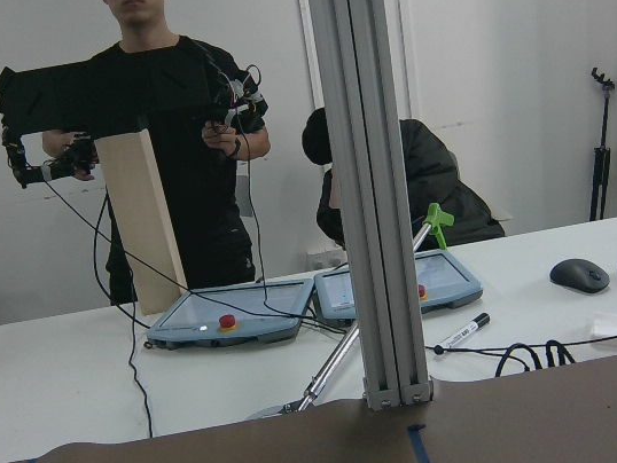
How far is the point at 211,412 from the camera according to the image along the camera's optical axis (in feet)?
2.59

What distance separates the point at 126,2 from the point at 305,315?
2.813 ft

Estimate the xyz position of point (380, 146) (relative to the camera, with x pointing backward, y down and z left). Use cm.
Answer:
(-48.0, -7.7, -6.4)

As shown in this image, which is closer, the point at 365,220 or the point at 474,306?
the point at 365,220

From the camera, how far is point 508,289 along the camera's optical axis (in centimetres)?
101.8

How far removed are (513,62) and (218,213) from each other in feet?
5.46

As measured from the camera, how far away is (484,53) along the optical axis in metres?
2.40

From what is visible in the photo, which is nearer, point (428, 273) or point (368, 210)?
point (368, 210)

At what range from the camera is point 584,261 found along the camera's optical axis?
99.0cm

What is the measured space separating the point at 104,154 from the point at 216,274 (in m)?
0.50

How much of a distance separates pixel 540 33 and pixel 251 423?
2385 millimetres

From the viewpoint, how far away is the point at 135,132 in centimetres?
108.5

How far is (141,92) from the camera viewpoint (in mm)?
1061

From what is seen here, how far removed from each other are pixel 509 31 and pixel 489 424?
2268 mm

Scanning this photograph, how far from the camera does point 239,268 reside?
1.49 meters

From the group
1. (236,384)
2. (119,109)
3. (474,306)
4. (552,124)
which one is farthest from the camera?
(552,124)

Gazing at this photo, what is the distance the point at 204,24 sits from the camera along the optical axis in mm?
2265

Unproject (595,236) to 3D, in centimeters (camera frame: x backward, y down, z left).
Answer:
(-120.2, 1.2, -64.2)

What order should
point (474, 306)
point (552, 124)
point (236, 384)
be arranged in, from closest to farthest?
1. point (236, 384)
2. point (474, 306)
3. point (552, 124)

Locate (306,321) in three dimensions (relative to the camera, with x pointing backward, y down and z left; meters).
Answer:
(-1.012, 0.171, 0.003)

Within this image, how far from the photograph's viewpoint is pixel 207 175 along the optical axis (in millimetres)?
1405

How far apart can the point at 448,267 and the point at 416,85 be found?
151.7cm
